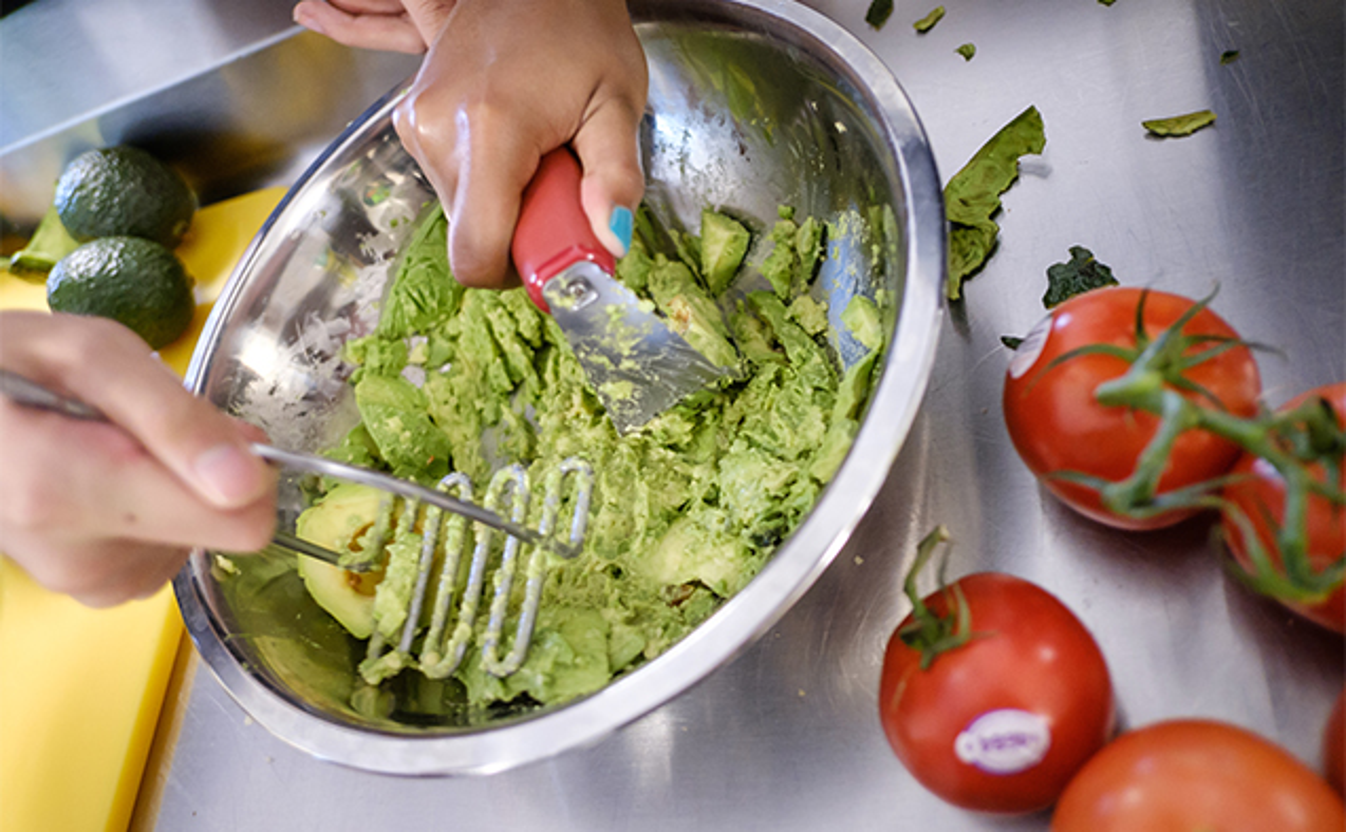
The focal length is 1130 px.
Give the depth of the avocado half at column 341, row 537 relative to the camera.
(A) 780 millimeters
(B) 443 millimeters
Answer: (B) 443 millimeters
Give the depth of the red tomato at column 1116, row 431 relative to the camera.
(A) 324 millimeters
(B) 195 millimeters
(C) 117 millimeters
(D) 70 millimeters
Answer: (A) 324 millimeters
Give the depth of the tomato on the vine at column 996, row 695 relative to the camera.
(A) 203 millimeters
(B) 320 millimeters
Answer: (B) 320 millimeters
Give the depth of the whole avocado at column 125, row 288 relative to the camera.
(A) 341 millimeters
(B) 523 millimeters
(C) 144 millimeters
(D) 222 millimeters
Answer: (B) 523 millimeters
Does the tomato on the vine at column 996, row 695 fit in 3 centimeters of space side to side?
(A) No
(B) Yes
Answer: (A) No
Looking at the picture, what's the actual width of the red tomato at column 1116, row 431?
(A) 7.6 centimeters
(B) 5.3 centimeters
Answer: (A) 7.6 centimeters
